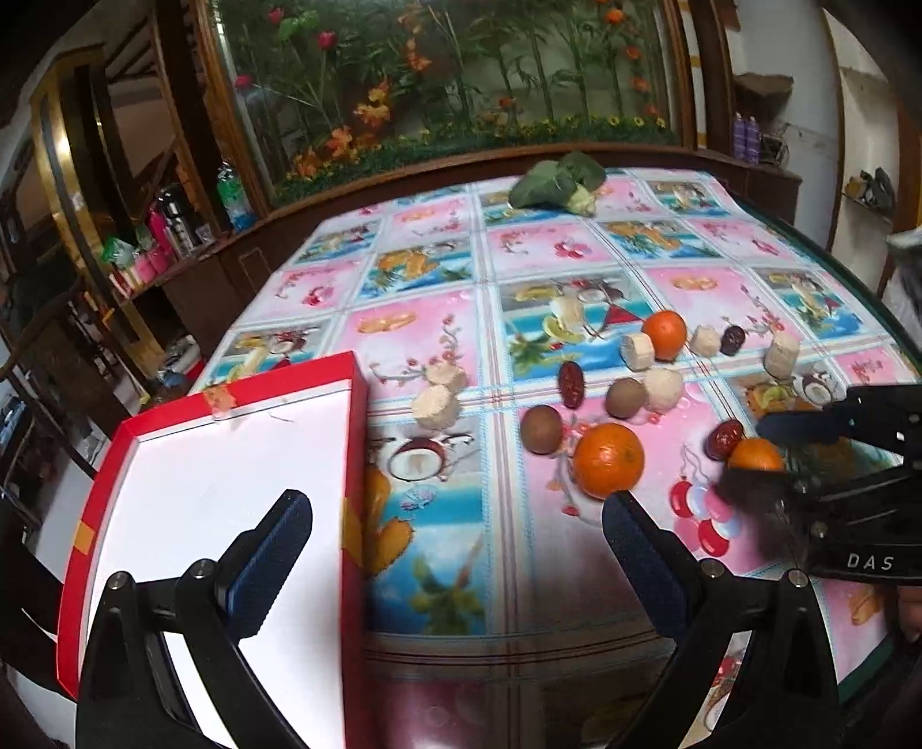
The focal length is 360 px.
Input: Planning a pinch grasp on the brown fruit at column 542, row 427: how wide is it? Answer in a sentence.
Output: To grasp the brown fruit at column 542, row 427, the gripper must open about 21 mm.
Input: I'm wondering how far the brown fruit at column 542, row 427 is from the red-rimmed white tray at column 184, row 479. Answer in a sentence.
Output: The estimated distance from the brown fruit at column 542, row 427 to the red-rimmed white tray at column 184, row 479 is 250 mm.
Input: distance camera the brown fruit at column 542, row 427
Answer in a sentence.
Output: The camera is separated from the brown fruit at column 542, row 427 by 170 mm.
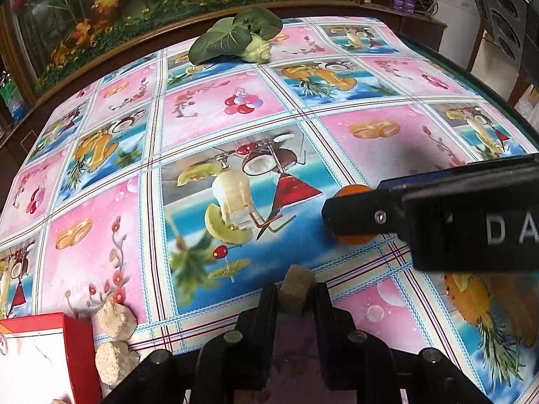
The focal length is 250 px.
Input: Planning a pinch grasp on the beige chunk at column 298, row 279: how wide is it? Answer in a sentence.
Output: To grasp the beige chunk at column 298, row 279, the gripper must open about 13 mm.
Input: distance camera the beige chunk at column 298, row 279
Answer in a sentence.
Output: The camera is separated from the beige chunk at column 298, row 279 by 114 mm.
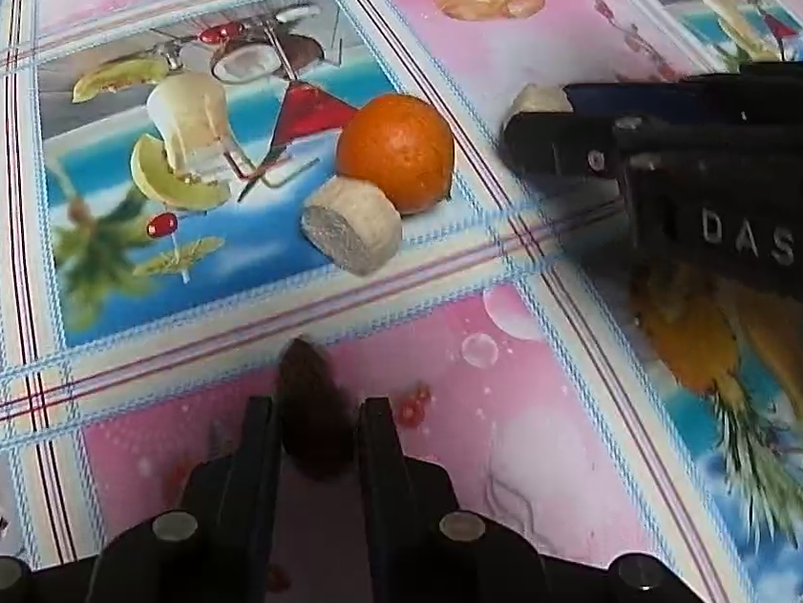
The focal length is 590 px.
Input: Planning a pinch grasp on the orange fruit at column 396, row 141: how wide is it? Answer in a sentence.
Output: To grasp the orange fruit at column 396, row 141, the gripper must open about 31 mm.
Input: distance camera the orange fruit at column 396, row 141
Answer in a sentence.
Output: The camera is separated from the orange fruit at column 396, row 141 by 145 mm.
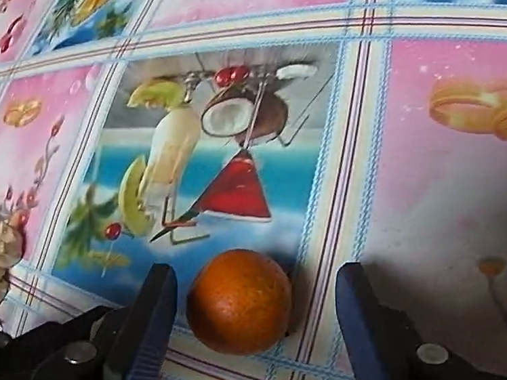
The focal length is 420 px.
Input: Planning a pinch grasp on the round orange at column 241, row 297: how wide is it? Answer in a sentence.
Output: To grasp the round orange at column 241, row 297, the gripper must open about 31 mm.
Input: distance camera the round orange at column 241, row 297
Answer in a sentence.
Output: The camera is separated from the round orange at column 241, row 297 by 113 mm.
